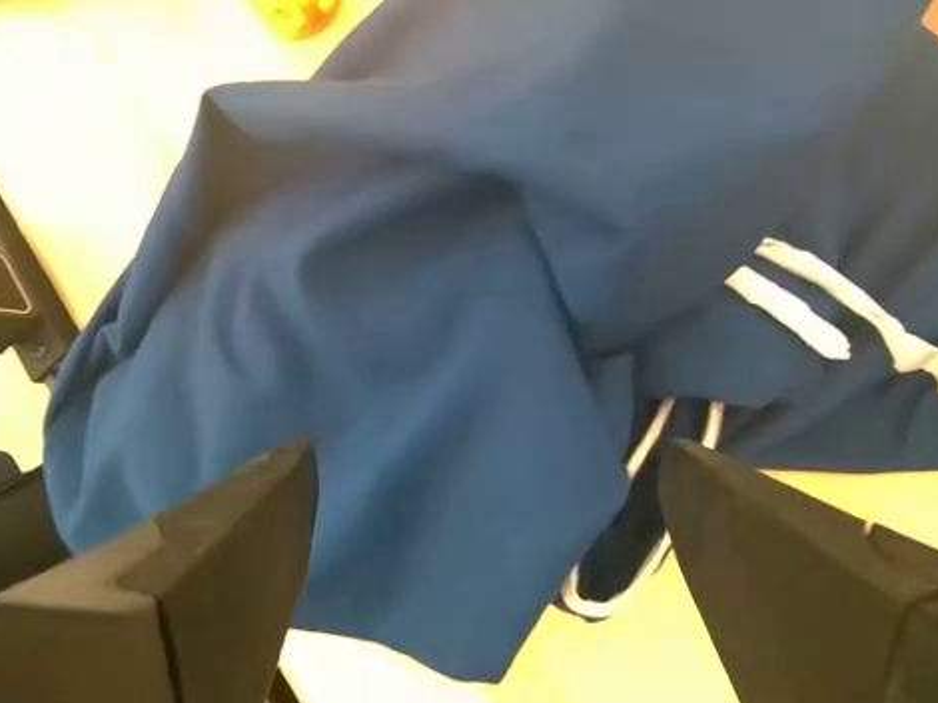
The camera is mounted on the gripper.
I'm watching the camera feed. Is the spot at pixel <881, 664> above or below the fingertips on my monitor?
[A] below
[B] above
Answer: A
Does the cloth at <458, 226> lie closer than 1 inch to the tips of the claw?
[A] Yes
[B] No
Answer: B
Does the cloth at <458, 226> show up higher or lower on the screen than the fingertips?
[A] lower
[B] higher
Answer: B
